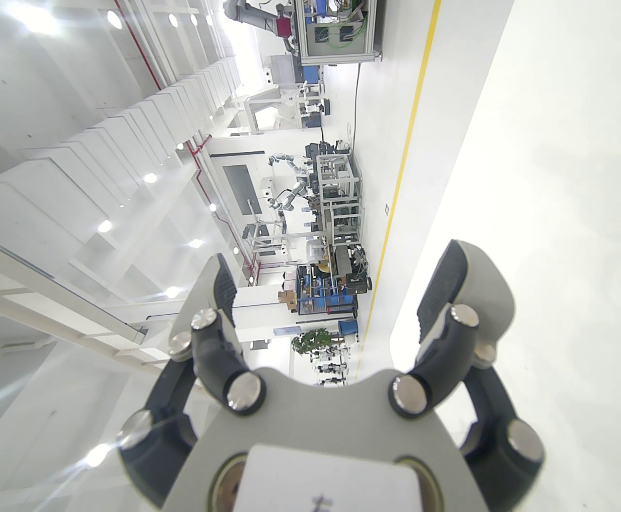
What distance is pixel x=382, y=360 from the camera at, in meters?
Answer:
Roughly 3.640m.
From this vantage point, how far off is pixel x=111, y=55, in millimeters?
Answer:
Around 4027mm.
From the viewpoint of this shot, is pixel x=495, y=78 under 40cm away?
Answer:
Yes
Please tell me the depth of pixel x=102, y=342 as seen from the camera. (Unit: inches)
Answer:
Looks like 175.2in.
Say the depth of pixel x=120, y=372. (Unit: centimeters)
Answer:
The camera is 462.1cm from pixel x=120, y=372.
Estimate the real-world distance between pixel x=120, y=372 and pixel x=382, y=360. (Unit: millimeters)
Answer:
Close to 5523mm.
